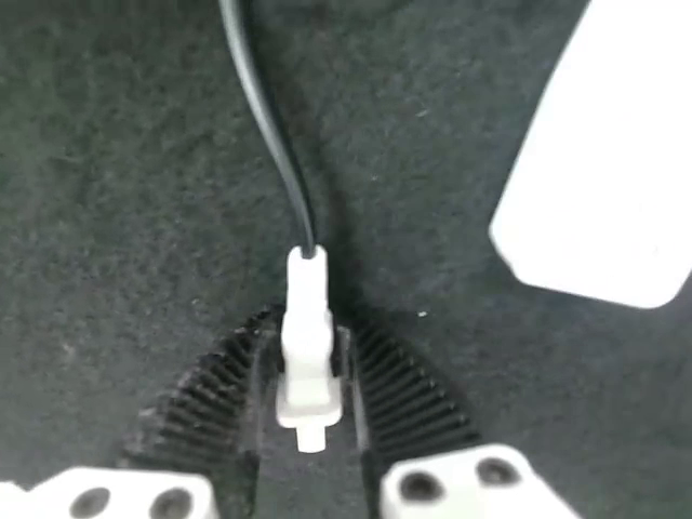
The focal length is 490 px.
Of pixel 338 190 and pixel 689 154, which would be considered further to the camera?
pixel 338 190

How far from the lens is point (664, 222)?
3.27 inches

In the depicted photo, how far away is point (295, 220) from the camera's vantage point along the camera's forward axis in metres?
0.10

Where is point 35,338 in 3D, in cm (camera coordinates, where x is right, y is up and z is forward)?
(-7.7, -2.2, 12.4)

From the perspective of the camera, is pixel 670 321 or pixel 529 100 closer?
pixel 529 100

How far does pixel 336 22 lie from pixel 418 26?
0.01 metres

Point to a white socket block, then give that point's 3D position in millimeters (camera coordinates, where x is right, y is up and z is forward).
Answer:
[600,184], at (44, 11, 83)

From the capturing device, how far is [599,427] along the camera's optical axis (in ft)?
0.43

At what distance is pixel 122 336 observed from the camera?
123 mm

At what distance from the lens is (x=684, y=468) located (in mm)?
137

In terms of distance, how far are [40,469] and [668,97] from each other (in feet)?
0.60

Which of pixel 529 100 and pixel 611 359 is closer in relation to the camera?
pixel 529 100

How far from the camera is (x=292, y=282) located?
10.5cm

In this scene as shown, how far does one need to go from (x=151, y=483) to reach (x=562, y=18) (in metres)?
0.10

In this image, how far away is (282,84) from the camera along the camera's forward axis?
9.1 centimetres

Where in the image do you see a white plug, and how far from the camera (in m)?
(305,369), 0.112 m

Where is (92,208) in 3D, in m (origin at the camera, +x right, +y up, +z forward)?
(-0.053, 0.009, 0.106)

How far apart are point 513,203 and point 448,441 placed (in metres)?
0.04

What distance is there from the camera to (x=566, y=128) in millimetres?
82
